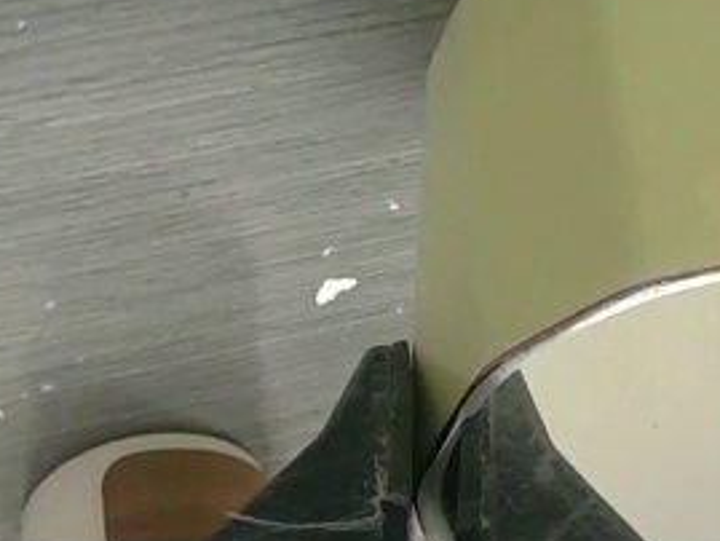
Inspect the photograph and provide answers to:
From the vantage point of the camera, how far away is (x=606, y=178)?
116 millimetres

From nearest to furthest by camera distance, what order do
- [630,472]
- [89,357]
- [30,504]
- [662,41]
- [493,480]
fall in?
[493,480] < [662,41] < [630,472] < [89,357] < [30,504]

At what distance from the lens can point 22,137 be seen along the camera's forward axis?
20.0 centimetres

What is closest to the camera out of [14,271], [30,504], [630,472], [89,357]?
[630,472]

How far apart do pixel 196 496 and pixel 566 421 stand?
11.6 centimetres

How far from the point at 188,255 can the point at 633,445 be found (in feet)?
0.353

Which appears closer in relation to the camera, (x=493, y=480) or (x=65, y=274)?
(x=493, y=480)

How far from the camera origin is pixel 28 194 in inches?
8.25

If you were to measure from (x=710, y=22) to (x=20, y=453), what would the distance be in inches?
7.78

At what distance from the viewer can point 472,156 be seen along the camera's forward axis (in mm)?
140

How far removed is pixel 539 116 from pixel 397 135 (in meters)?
0.091

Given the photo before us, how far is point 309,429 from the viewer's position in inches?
11.26

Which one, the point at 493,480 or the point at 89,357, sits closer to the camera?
the point at 493,480

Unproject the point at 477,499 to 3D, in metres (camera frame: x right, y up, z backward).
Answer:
(0.011, -0.020, -0.092)

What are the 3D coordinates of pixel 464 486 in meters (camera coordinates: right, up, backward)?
(0.010, -0.020, -0.096)

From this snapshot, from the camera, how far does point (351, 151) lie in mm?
221

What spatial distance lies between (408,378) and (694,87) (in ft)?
0.165

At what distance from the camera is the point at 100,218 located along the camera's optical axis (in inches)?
8.57

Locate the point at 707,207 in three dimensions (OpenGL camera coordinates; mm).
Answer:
(37, 7, -108)

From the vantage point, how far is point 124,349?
24.6 centimetres

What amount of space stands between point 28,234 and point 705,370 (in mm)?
135

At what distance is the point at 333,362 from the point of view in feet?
0.879

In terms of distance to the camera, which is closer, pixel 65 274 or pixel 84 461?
pixel 65 274
